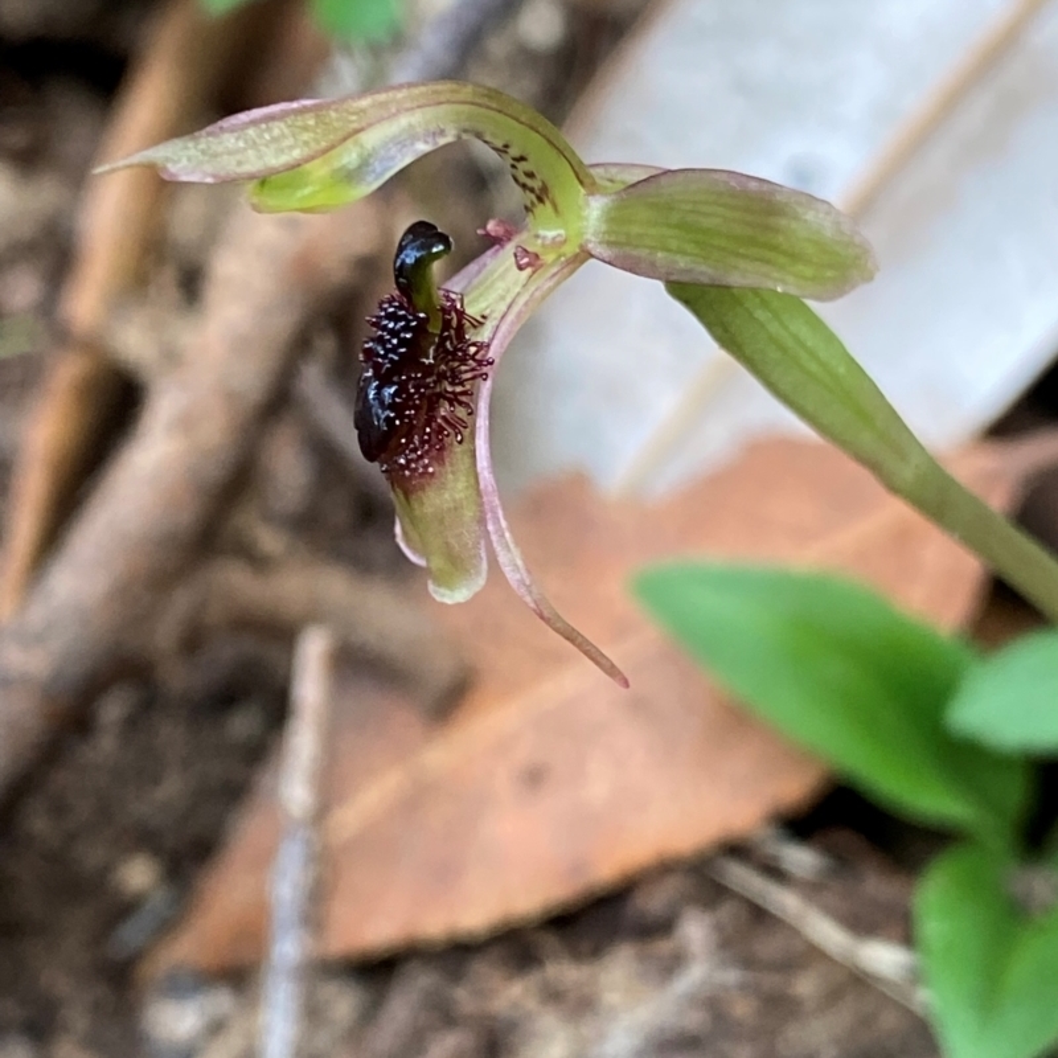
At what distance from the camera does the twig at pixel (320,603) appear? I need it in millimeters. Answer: 142 mm.
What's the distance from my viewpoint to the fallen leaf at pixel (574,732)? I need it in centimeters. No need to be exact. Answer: 14 cm.
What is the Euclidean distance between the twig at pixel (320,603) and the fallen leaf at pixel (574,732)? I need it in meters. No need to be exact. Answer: 0.02 m.
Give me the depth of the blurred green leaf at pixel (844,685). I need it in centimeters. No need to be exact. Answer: 13 cm.
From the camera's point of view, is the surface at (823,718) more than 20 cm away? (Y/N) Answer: N.
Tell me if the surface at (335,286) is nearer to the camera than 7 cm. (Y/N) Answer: N.
